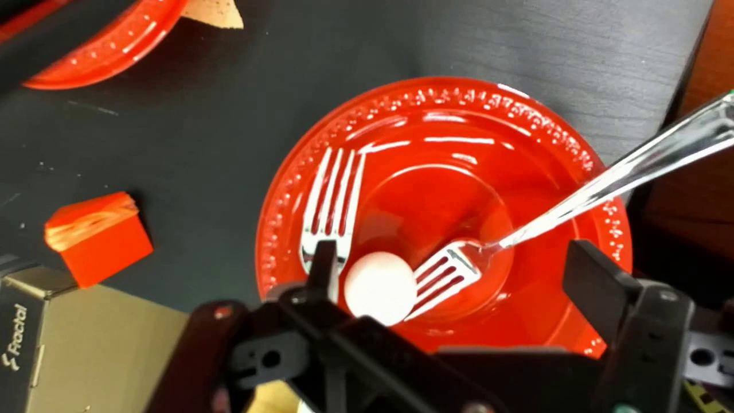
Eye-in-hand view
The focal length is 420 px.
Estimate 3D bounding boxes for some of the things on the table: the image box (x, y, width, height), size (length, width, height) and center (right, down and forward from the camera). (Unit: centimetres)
red block: [45, 192, 108, 96]; [4.4, 3.0, 4.4]; [-14.8, 1.7, 24.3] cm

